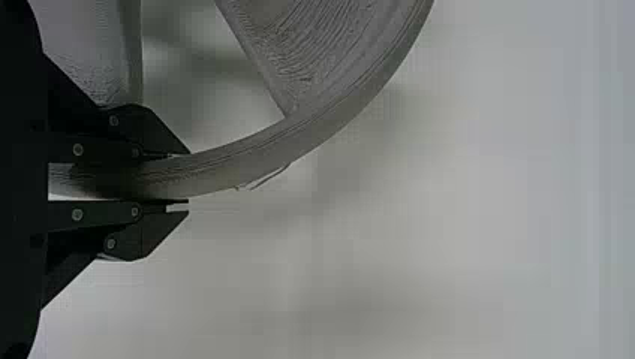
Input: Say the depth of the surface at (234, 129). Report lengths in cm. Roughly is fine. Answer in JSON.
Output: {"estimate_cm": 24}
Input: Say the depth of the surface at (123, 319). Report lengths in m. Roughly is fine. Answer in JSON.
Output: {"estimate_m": 0.21}
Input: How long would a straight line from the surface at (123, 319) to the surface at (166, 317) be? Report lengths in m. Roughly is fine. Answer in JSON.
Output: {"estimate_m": 0.03}
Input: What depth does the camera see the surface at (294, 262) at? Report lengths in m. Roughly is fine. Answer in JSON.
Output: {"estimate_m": 0.24}
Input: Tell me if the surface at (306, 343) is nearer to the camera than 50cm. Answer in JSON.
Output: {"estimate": true}
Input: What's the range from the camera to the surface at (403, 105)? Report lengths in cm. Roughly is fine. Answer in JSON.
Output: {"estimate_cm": 28}
